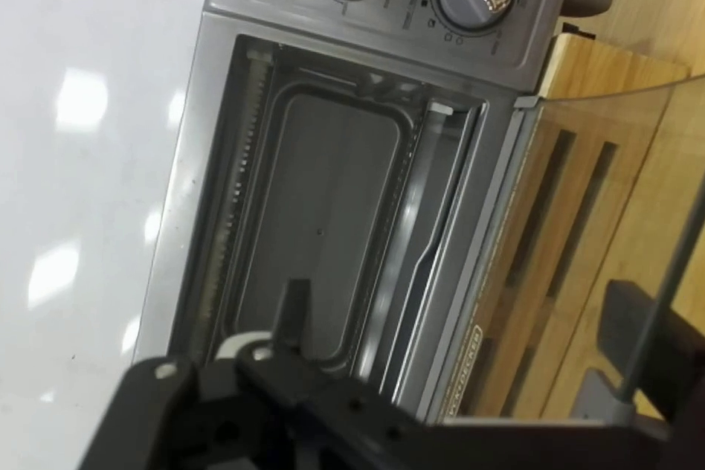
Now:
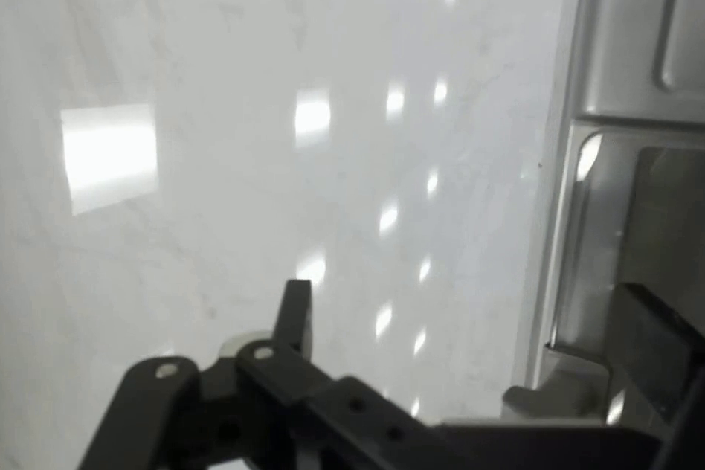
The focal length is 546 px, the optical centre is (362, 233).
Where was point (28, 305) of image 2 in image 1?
out of view
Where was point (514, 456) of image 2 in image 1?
on the gripper
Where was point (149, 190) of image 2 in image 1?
out of view
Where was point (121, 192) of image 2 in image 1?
out of view
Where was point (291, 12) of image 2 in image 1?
out of view
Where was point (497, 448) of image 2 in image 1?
on the gripper
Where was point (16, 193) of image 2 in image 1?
out of view
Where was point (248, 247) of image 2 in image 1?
out of view
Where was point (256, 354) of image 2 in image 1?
on the gripper
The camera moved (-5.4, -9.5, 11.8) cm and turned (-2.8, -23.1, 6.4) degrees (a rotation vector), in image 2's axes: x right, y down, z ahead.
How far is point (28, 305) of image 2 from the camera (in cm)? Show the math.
In image 1: out of view, so can't triangulate
Depth by eye ≈ 74.4 cm
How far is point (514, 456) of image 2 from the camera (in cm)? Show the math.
In image 1: it moves with the camera, so can't triangulate
Depth by eye ≈ 8.8 cm
